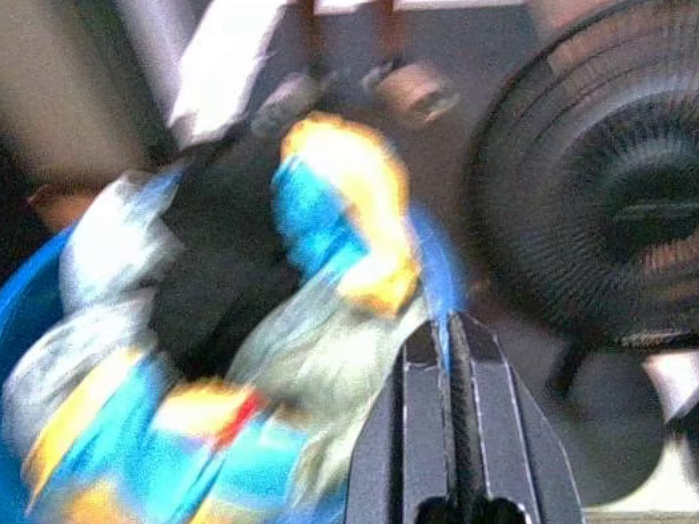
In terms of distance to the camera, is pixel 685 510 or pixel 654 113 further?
pixel 685 510

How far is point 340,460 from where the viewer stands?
0.964 feet

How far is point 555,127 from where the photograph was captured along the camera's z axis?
0.433 metres

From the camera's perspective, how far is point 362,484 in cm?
7.3

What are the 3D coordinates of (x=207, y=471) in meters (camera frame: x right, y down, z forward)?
(-0.088, 0.130, 0.339)

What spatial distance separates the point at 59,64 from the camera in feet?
3.420

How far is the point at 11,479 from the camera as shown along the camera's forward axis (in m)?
0.308

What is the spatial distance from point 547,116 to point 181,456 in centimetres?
36.6

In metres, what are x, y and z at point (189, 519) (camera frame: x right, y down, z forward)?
(-0.094, 0.153, 0.322)

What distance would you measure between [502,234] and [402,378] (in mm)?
438

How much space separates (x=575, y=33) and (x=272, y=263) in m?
0.285

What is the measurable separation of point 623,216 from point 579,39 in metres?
0.158

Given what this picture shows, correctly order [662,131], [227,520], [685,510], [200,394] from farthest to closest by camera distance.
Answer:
[685,510] → [662,131] → [200,394] → [227,520]

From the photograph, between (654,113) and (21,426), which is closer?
(21,426)

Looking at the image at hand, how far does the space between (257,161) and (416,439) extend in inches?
14.48

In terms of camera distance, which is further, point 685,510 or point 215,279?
point 685,510

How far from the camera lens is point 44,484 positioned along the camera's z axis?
0.317 metres

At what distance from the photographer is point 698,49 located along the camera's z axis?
0.377m

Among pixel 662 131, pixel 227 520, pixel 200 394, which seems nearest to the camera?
pixel 227 520

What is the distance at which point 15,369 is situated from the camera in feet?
1.148

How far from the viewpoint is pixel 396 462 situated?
0.243ft

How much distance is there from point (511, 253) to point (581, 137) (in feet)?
0.412

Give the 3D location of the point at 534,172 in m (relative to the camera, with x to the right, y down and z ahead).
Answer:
(0.159, -0.077, 0.460)
